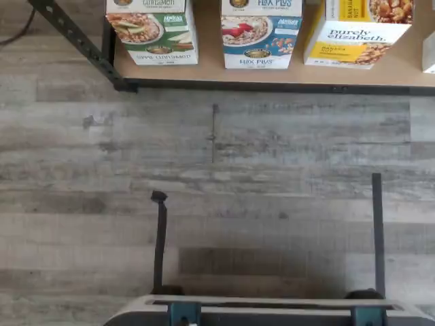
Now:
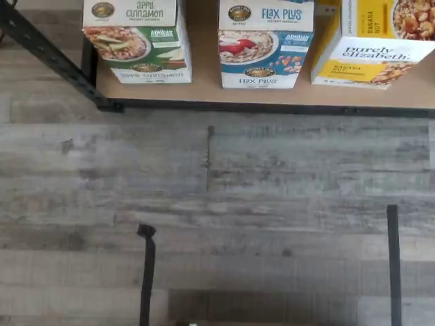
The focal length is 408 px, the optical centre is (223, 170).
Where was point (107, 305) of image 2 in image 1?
[124, 261]
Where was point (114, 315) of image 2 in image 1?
[131, 270]
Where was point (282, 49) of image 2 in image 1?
[276, 32]
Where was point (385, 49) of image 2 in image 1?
[364, 31]
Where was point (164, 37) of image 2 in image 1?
[175, 21]
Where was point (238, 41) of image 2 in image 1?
[238, 25]
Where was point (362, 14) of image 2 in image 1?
[343, 1]
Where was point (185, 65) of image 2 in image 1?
[192, 47]
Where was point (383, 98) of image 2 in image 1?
[367, 77]
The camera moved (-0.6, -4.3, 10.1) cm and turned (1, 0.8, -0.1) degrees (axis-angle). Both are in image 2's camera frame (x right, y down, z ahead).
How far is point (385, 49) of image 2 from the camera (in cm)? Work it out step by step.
In image 1: (364, 31)
Lens distortion: small
Corrected for the turn = (364, 31) rotated by (-1, -0.8, 0.1) degrees = (357, 40)
Parallax in x = 357 − 385 = -28 px
Pixels from centre = 357 − 223 = 134 px
Depth = (focal length × move right − pixels from centre × move ahead) / parallax = (408 × (-0.6) − 134 × 10.1) / (-28) = (-244.8 − 1353.4) / (-28) = -1598.2 / (-28) = 57.1 cm
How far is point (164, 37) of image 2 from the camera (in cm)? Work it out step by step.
In image 1: (175, 21)
Lens distortion: small
Corrected for the turn = (175, 21) rotated by (-1, -0.8, 0.1) degrees = (170, 29)
Parallax in y = 29 − 37 = -8 px, too small to triangulate
Depth by eye ≈ 55.7 cm
